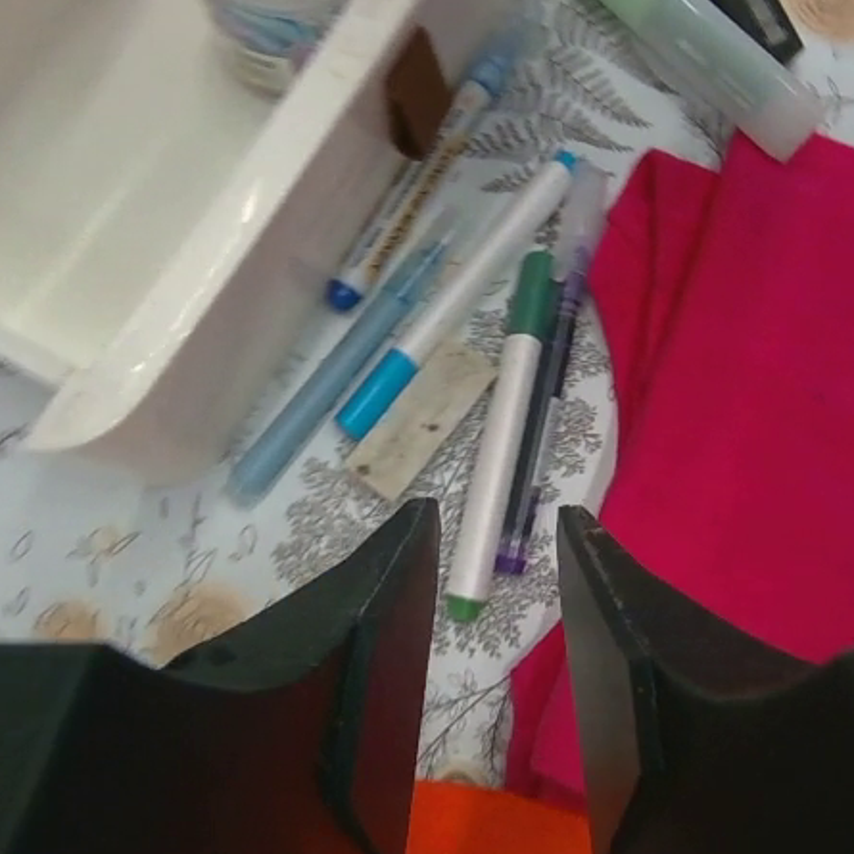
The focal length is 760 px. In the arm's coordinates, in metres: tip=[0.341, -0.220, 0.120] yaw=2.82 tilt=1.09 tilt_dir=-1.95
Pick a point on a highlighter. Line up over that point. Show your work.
Highlighter: at (712, 62)
Where the gripper would land: (468, 546)
Offset right in the picture ≈ 0.082 m
Offset up in the picture ≈ 0.166 m
Picture right, in the arm's axes = (cos(yaw), sin(yaw)) = (cos(2.82), sin(2.82)) = (-0.949, 0.316)
Picture up, in the arm's axes = (-sin(yaw), cos(yaw)) = (-0.316, -0.949)
Move = offset right × picture right + offset up × picture up = 0.082 × (-0.949, 0.316) + 0.166 × (-0.316, -0.949) = (-0.130, -0.132) m
Goal = tip + move = (0.341, -0.220) + (-0.130, -0.132) = (0.211, -0.352) m
Length of the move = √((-0.130)² + (-0.132)²) = 0.185 m
Lined up before moving (within 0.02 m)? 0.185 ≥ 0.02, so no
